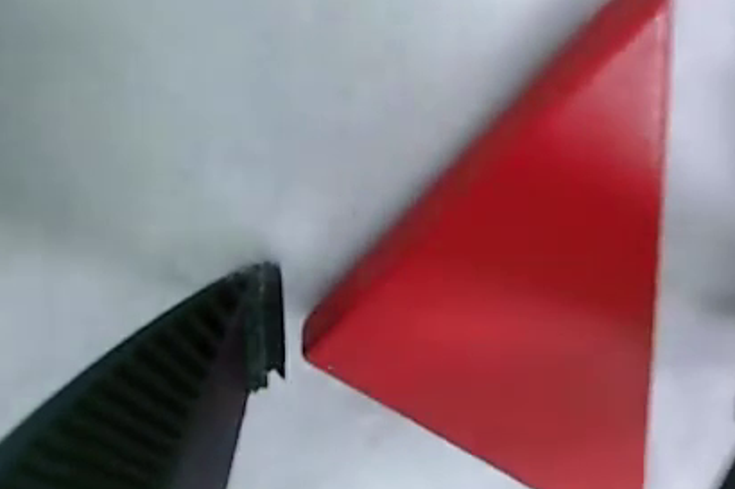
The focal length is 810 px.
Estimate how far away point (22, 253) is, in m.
0.134
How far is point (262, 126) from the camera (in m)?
0.118
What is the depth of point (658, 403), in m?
0.142
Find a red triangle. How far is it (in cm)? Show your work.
Position in the image: (540, 278)
Edge pixels: (379, 240), (658, 259)
Size in the image = sqrt((658 - 379)^2 + (259 - 240)^2) = 280 px
Real size: about 3.9 cm
Depth = focal length * real size / size in the image = 810 * 3.9 / 280 = 11.3 cm
